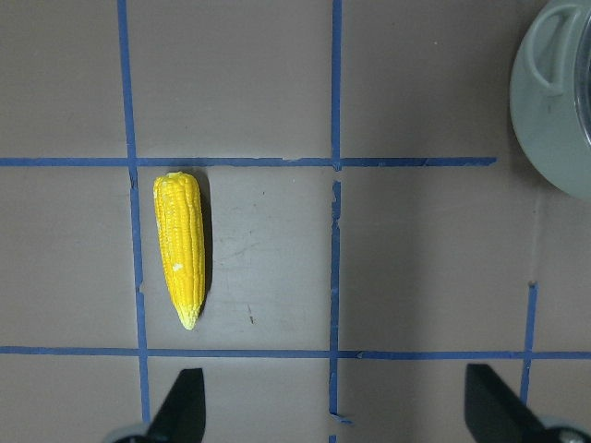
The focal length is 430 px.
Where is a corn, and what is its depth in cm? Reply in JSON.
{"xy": [177, 200], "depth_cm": 46.6}
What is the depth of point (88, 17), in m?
0.47
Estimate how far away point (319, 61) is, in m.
0.47
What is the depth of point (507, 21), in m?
0.46
